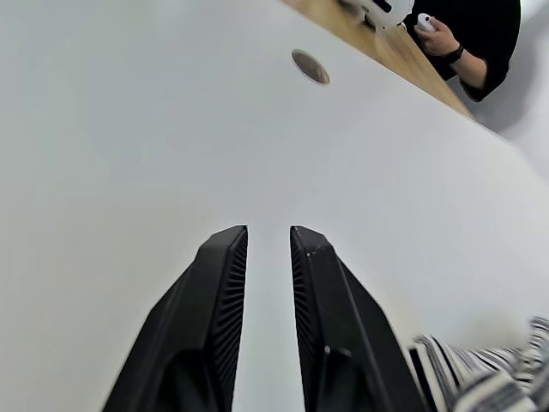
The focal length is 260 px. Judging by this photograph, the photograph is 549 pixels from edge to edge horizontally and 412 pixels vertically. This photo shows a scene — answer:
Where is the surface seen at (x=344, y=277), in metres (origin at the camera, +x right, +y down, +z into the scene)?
(0.017, 0.014, 0.065)

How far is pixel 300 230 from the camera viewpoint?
87 mm

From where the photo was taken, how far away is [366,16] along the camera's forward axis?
0.523 m

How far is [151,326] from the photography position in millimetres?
59

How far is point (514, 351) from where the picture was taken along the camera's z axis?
0.706ft

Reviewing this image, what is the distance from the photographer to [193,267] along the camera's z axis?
0.068 m

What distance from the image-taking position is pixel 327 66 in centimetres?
32.2

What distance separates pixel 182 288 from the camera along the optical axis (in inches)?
2.50

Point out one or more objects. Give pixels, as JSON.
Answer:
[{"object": "shirt", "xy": [479, 378]}]

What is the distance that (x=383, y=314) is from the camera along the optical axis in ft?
0.199
